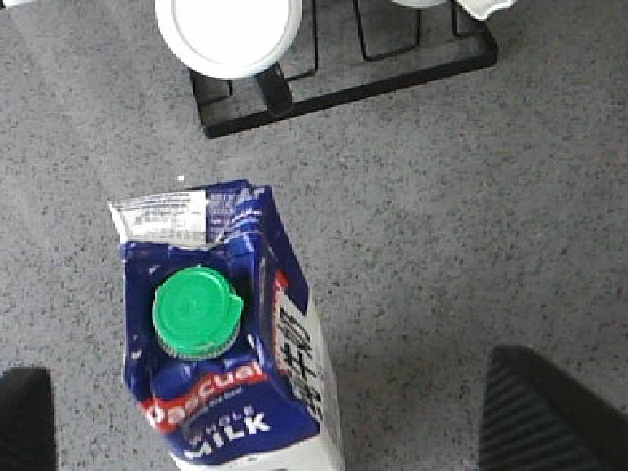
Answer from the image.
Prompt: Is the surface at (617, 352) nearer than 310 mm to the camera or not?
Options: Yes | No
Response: No

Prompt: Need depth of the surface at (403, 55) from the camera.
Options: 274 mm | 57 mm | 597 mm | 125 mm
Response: 597 mm

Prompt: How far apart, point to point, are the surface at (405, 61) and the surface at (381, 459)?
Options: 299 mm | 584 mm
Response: 299 mm

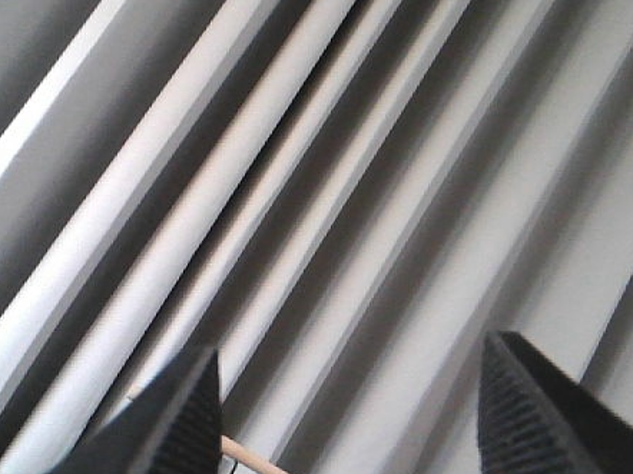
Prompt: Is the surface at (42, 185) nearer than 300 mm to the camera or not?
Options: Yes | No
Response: No

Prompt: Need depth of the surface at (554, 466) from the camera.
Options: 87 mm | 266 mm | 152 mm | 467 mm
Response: 87 mm

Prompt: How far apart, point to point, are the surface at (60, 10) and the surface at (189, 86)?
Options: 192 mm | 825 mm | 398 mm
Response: 192 mm

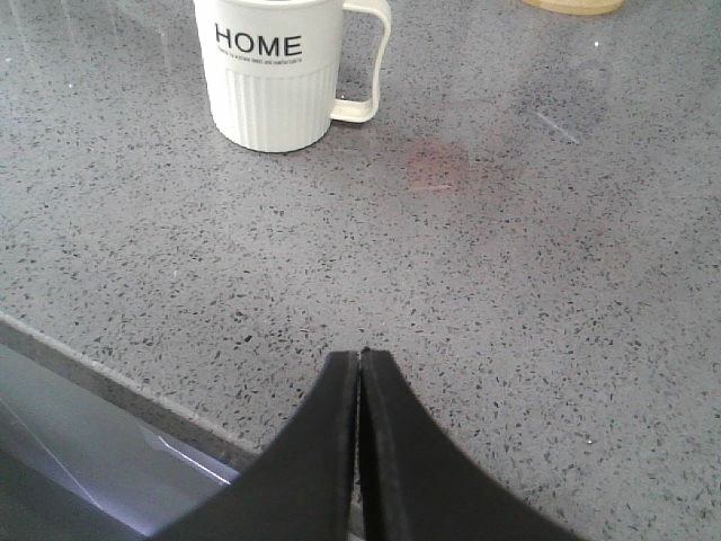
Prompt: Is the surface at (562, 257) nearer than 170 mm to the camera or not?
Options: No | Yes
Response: No

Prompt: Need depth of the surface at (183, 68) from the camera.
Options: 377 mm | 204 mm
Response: 377 mm

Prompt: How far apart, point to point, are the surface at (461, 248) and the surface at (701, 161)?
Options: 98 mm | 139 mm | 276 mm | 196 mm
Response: 196 mm

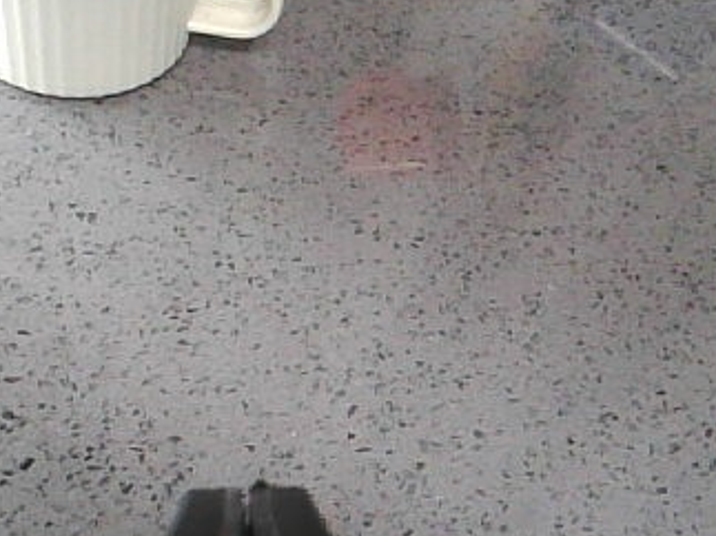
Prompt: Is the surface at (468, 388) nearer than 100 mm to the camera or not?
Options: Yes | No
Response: No

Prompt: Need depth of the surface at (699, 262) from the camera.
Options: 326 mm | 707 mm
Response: 326 mm

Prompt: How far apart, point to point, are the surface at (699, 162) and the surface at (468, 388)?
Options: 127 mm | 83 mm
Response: 127 mm

